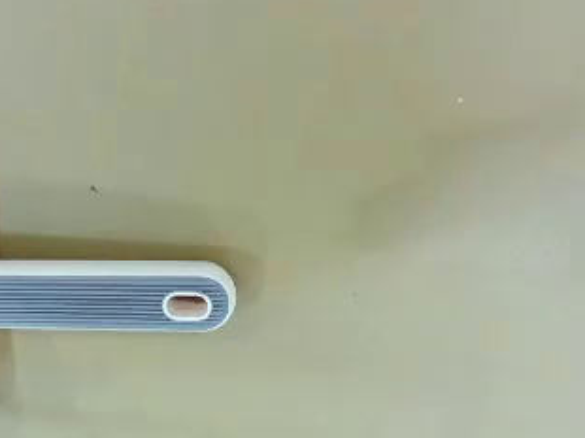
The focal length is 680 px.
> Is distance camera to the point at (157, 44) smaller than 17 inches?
yes
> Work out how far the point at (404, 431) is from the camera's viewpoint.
Maybe 10.8 inches.
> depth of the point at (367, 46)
It's roughly 8.9 inches from the lens.
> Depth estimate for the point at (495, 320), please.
10.1 inches or so.
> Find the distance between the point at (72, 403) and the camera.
Around 10.9 inches.
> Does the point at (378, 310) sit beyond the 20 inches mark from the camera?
no
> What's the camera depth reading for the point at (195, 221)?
9.8 inches.
